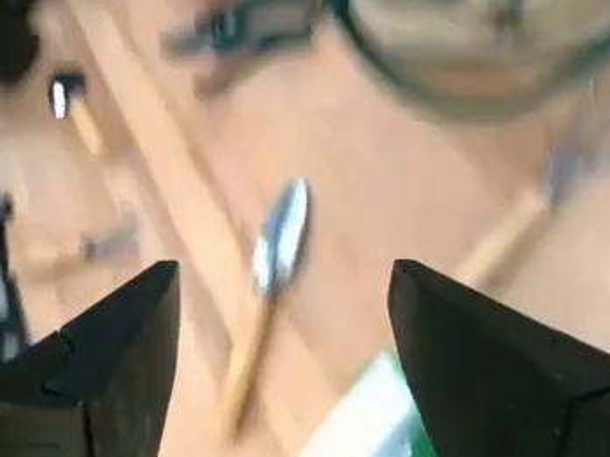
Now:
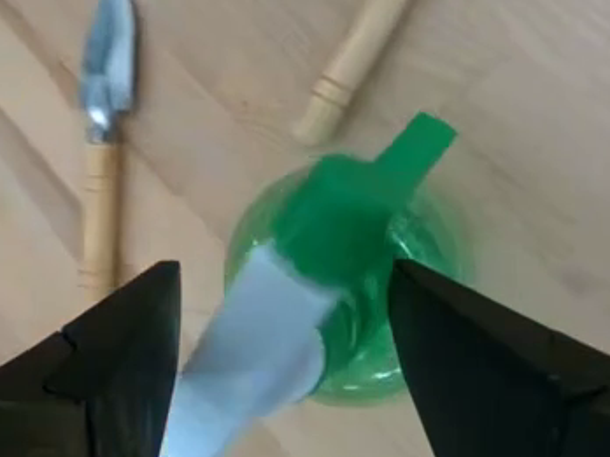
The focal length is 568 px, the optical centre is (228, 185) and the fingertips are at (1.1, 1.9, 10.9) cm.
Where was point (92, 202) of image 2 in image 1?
[242, 342]
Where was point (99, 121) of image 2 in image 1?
[261, 277]
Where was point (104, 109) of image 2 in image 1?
[268, 268]
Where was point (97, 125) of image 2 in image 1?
[258, 279]
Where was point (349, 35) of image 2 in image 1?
[466, 260]
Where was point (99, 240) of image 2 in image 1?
[239, 375]
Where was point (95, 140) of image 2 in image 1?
[256, 291]
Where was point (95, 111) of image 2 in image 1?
[260, 268]
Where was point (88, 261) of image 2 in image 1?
[227, 390]
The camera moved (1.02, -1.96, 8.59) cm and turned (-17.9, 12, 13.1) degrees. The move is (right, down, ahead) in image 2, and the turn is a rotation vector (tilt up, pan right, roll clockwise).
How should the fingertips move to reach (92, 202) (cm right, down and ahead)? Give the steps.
Match in image 1: (242, 342)
Lens distortion: small
With the camera's turn undone = (242, 342) rotated by (17.9, -12, -13.1) degrees = (138, 169)
Disparity in x = 138 - 92 = 46 px
Pixels from centre = 138 - 228 = -90 px
Depth = (focal length × move right - pixels from centre × move ahead) / disparity = (568 × 1.02 - (-90) × 8.59) / 46 = (579.36 - (-773.1)) / 46 = 1352.46 / 46 = 29.4 cm
Right of the camera = (x - centre x) × depth / focal length = (92 - 228) × 29.4 / 568 = -7.0 cm
Down from the camera = (y - centre y) × depth / focal length = (202 - 185) × 29.4 / 568 = 0.9 cm
From the fingertips = (right, down, depth) - fingertips = (-7.0, 0.9, 29.4) - (1.1, 1.9, 10.9) = (-8.1, -1.0, 18.5) cm
Is that point where the fingertips would close? no
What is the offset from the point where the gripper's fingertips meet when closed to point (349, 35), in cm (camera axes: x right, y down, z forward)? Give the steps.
Match in image 1: (466, 260)
Lens distortion: small, but the parallax is too slight for a reliable depth
Depth ≈ 22.2 cm
Right of the camera = (x - centre x) × depth / focal length = (349 - 228) × 22.2 / 568 = 4.7 cm
Down from the camera = (y - centre y) × depth / focal length = (35 - 185) × 22.2 / 568 = -5.9 cm
From the fingertips = (right, down, depth) - fingertips = (4.7, -5.9, 22.2) - (1.1, 1.9, 10.9) = (3.6, -7.8, 11.3) cm
Is that point where the fingertips would close? no
